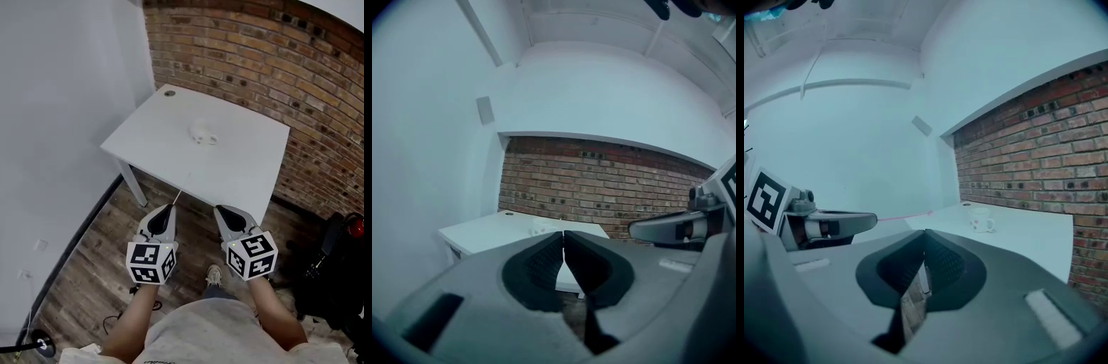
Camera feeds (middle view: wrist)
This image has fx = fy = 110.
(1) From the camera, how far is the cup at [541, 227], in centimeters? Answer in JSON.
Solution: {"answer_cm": 46.2}
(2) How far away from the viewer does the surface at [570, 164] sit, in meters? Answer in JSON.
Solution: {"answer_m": 0.855}
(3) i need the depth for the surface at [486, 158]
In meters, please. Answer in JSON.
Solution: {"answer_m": 0.746}
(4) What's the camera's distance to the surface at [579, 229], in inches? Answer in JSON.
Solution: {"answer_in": 26.0}
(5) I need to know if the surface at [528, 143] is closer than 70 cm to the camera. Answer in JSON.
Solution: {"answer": false}
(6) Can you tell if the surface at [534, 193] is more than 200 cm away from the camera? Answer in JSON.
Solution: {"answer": false}
